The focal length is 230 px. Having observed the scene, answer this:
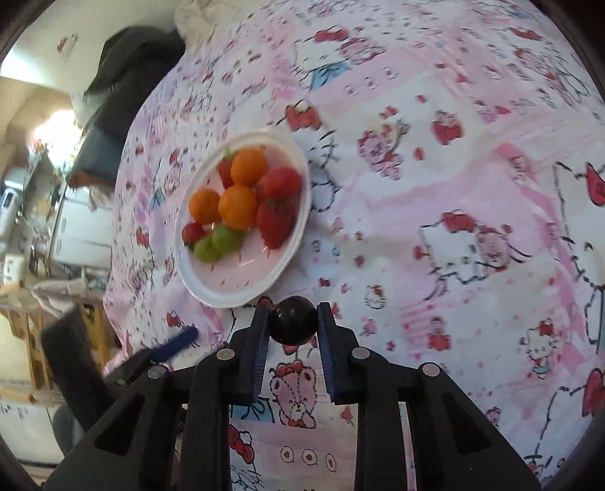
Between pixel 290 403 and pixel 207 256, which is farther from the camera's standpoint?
pixel 207 256

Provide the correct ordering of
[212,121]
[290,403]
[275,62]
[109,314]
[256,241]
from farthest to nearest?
1. [109,314]
2. [212,121]
3. [275,62]
4. [256,241]
5. [290,403]

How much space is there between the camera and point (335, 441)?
0.427 feet

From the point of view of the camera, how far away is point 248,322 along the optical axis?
21.7 cm

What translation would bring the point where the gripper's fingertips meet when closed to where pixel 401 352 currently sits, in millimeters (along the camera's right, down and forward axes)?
(69, 29, 0)

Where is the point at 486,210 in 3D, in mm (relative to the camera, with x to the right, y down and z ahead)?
(127, -27, 112)

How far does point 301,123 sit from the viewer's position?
0.695 feet

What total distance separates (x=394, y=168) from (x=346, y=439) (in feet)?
0.69

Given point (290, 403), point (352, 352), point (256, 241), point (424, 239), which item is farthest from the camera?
point (256, 241)

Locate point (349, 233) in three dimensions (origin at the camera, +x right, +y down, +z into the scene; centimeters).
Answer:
(4.3, -1.4, 17.1)

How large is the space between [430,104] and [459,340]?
6.93 inches

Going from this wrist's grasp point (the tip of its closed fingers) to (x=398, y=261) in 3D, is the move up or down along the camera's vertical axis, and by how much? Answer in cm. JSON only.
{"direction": "up", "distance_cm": 2.9}

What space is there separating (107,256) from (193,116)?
2450 millimetres

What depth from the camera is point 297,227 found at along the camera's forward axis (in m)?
0.19

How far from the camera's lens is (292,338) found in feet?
0.37

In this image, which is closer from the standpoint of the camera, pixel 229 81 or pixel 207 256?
pixel 207 256

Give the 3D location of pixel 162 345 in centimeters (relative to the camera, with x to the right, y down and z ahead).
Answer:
(-13.3, 9.5, 19.6)

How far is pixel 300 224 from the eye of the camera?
18.7 cm

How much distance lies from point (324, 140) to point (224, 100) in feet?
0.77

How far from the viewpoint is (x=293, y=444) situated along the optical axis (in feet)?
0.49

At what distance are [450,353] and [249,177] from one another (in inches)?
8.86

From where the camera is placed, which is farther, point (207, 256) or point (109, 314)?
point (109, 314)

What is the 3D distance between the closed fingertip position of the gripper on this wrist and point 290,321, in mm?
18

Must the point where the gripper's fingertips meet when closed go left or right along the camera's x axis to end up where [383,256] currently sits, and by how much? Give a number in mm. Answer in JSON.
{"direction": "right", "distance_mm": 62}

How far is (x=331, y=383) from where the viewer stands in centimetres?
6.8

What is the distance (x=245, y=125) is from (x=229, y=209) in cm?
12.7

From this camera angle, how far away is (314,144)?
20.6 centimetres
